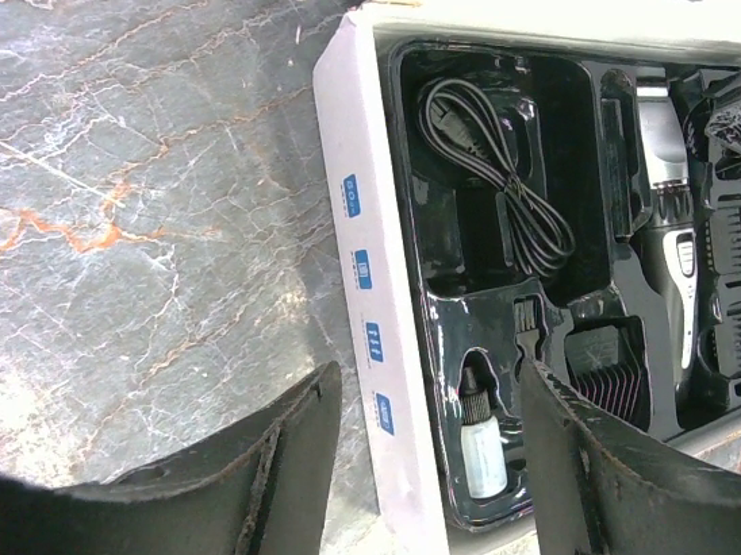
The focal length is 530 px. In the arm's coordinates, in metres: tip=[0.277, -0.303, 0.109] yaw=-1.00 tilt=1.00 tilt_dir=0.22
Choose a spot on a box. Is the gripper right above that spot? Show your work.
Box: pixel (652, 24)
Going straight down, the gripper lands at: (328, 358)
Error right in the picture ≈ 0.132 m
Error up in the picture ≈ 0.153 m
Picture right, in the arm's axes = (cos(yaw), sin(yaw)) = (cos(-1.00), sin(-1.00)) = (0.540, -0.841)
Picture up, in the arm's axes = (-sin(yaw), cos(yaw)) = (0.841, 0.540)
Move = error right × picture right + error up × picture up = 0.132 × (0.540, -0.841) + 0.153 × (0.841, 0.540) = (0.200, -0.028) m
Goal = tip + move = (0.277, -0.303) + (0.200, -0.028) = (0.477, -0.331) m
Distance to move = √(0.200² + (-0.028)²) = 0.202 m
Lined up (within 0.02 m)? 0.202 ≥ 0.02, so no
